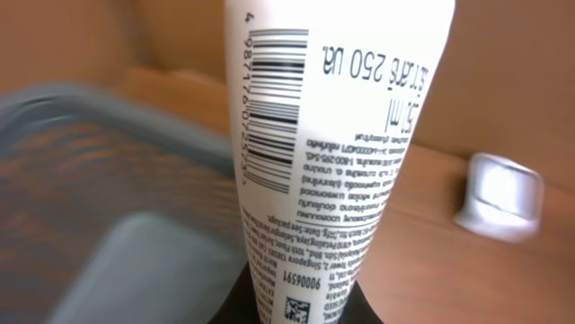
Input: Need the barcode at (280, 44)'s length. Measure in millimeters. No need to be exact. Write numbers in words.
Output: thirty-one millimetres
